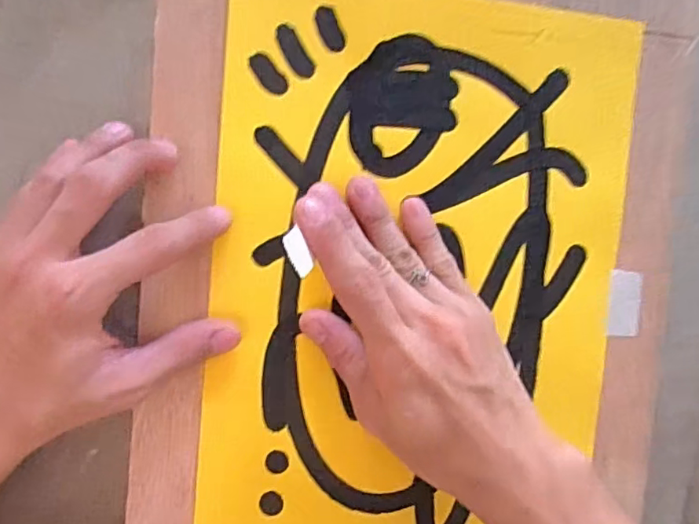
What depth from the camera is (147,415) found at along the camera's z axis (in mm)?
261

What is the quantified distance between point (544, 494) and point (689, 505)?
14.9 centimetres

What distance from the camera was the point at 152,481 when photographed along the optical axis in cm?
26.0

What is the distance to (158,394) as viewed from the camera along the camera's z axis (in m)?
0.262

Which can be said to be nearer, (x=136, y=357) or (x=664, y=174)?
(x=136, y=357)

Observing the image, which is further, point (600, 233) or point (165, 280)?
point (600, 233)

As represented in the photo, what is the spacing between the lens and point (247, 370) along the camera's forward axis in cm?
27.3

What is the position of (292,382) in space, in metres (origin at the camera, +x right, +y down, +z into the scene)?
(-0.029, 0.061, 0.278)

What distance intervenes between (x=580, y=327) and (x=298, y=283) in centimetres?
15.3

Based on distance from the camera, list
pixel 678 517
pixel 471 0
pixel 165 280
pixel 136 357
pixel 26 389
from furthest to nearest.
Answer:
pixel 678 517
pixel 471 0
pixel 165 280
pixel 136 357
pixel 26 389

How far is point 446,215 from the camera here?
0.297 m

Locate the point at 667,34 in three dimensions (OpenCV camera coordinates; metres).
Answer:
(0.164, -0.118, 0.324)

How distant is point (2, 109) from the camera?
251 mm

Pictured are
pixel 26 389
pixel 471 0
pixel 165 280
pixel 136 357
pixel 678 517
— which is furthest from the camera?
pixel 678 517

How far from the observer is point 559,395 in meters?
0.308

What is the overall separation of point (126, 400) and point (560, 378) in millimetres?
222

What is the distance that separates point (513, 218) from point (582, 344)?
78mm

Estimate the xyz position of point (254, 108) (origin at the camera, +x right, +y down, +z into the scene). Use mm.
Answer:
(-47, -73, 274)

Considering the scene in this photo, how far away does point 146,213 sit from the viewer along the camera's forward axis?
26.2 cm

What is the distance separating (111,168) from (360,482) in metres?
0.195

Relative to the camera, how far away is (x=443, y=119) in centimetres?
29.5

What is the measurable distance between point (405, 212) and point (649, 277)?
0.467 feet

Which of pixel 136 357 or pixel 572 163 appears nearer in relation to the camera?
pixel 136 357
